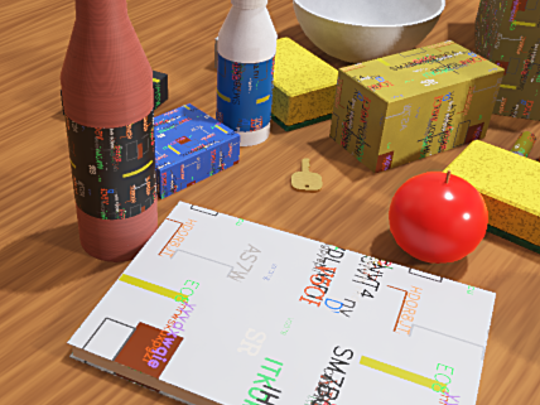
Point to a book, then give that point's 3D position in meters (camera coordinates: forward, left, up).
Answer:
(300, 346), at (0.445, -0.018, -0.089)

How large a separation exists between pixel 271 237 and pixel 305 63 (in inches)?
9.25

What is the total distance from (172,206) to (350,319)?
0.590ft

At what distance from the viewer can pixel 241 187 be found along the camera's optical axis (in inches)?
23.41

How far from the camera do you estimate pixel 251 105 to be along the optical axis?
0.62 meters

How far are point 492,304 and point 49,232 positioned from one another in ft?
1.05

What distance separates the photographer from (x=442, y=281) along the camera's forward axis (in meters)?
0.50

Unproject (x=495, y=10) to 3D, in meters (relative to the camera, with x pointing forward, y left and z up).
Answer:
(0.719, -0.217, 0.187)

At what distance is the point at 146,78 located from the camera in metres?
0.44

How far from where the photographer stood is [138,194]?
1.586ft

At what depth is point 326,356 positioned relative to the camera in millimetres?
440

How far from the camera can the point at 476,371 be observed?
0.44 metres

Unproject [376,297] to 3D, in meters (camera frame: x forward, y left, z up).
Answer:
(0.484, -0.070, -0.063)

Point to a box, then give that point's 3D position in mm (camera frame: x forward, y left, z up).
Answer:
[414, 104], at (598, -116, 81)

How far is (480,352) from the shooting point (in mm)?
453
